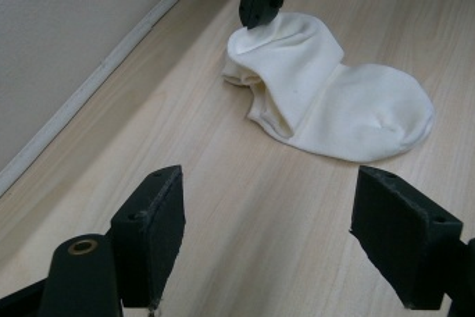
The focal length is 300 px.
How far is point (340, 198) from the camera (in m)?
0.192
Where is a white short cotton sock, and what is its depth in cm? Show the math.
Pixel: (346, 113)
Edge pixels: (231, 39), (409, 148)
Size in the image = sqrt((409 - 231)^2 + (148 - 39)^2) = 209 px
True size: about 14.3 cm
Depth = focal length * true size / size in the image = 300 * 14.3 / 209 = 20.5 cm
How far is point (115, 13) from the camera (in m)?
0.203
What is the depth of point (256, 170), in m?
0.197
